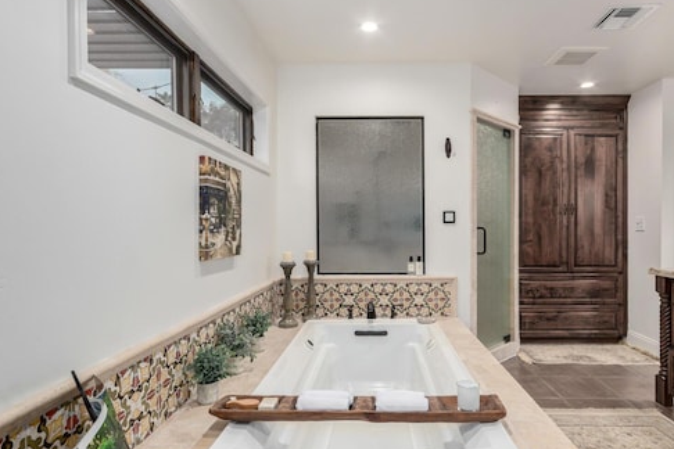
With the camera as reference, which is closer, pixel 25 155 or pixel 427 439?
pixel 25 155

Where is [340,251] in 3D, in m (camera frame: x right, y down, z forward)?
(0.03, 0.20, 3.16)

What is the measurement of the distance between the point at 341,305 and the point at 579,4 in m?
2.40

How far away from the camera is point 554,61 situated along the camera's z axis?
124 inches

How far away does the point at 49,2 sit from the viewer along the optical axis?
38.8 inches

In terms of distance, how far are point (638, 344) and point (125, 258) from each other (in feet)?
14.8

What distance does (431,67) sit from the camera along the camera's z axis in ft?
10.4

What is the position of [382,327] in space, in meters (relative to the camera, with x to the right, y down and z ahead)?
(0.29, 0.66, 2.68)

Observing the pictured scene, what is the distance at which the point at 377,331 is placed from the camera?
2.65 meters

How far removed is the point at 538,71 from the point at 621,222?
1.86 metres

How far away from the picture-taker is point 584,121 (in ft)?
13.4

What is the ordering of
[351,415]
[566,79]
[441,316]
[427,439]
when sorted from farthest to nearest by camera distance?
[566,79]
[441,316]
[427,439]
[351,415]

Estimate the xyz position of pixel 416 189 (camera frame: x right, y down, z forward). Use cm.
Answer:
(60, -26, 313)

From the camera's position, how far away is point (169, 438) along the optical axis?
1.32 metres

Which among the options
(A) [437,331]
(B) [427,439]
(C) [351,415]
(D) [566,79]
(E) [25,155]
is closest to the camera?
(E) [25,155]

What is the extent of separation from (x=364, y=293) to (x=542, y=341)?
89.4 inches

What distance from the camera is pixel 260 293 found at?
256 centimetres

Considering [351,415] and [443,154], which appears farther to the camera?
[443,154]

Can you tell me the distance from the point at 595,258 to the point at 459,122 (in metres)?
2.22

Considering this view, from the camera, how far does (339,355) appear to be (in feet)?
8.60

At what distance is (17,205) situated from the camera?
0.89 m

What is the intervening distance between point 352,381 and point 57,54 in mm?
2209
